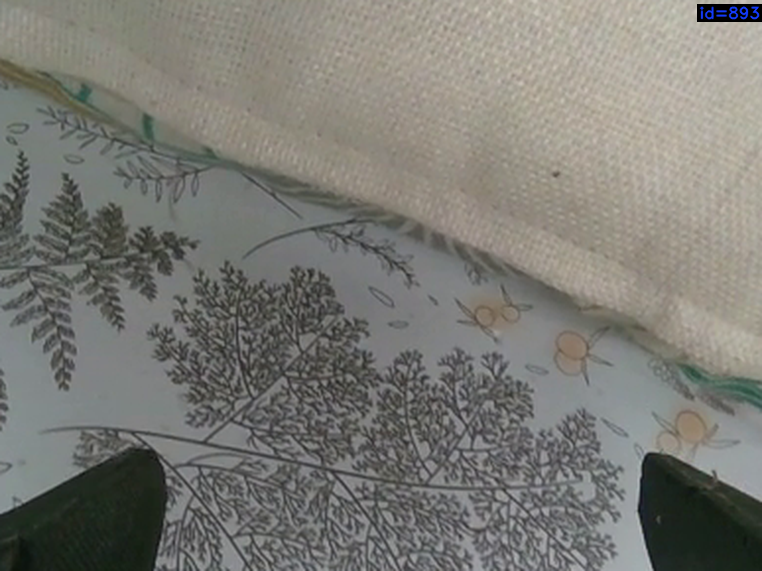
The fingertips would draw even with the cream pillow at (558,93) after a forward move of 1.9 inches.
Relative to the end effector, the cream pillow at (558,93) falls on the right.
